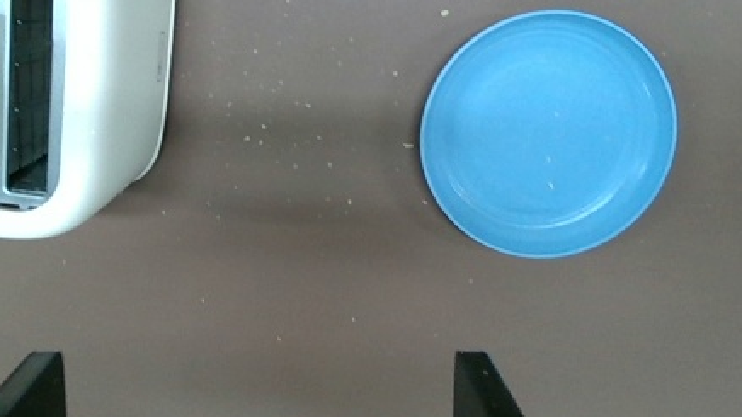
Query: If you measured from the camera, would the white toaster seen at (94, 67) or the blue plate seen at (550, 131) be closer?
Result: The white toaster
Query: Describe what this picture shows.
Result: A round blue plate and part of a white toaster sit on a brown surface scattered with small crumbs, with two dark gripper fingers at the bottom edge.
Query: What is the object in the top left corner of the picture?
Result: It is a white toaster, partly cut off by the edge of the picture.
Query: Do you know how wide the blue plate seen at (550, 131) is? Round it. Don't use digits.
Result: Twenty centimetres
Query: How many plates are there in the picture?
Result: Just one.
